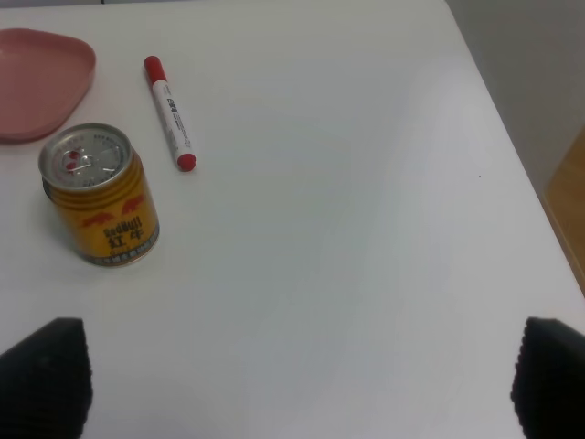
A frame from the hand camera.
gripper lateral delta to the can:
left 0.138 m
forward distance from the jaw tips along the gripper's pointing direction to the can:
0.259 m
